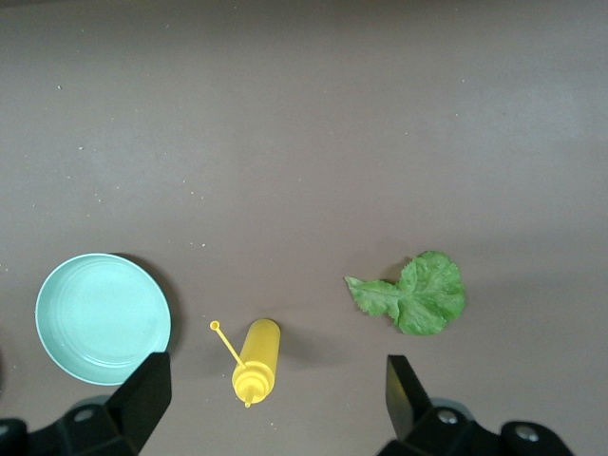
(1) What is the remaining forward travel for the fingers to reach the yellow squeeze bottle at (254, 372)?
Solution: roughly 22.3 centimeters
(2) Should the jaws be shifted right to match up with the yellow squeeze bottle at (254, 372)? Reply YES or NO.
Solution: NO
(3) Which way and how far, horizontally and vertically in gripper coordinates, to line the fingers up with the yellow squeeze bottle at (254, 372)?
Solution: 4.4 centimeters left, 12.3 centimeters down
